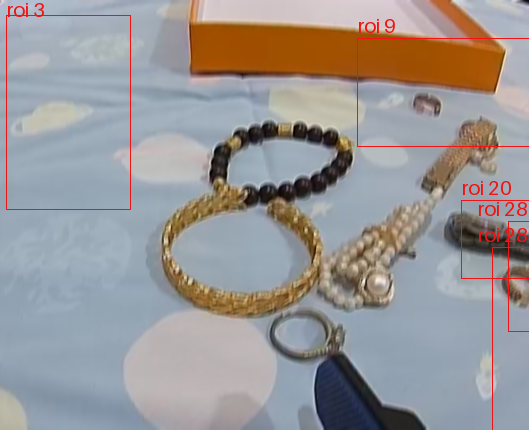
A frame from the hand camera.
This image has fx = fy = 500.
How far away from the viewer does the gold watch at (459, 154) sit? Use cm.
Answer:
24.3 centimeters
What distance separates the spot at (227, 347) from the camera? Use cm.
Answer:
15.5 centimeters
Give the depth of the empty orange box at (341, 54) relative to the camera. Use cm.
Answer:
29.1 centimeters
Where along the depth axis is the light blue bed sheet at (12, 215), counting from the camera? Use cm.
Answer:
19.1 centimeters
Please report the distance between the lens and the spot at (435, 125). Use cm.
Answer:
26.9 centimeters
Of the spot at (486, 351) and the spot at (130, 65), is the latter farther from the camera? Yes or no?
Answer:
yes
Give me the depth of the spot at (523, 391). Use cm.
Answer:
14.8 centimeters
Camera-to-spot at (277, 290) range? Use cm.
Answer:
16.9 centimeters
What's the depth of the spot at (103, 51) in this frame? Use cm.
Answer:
31.9 centimeters
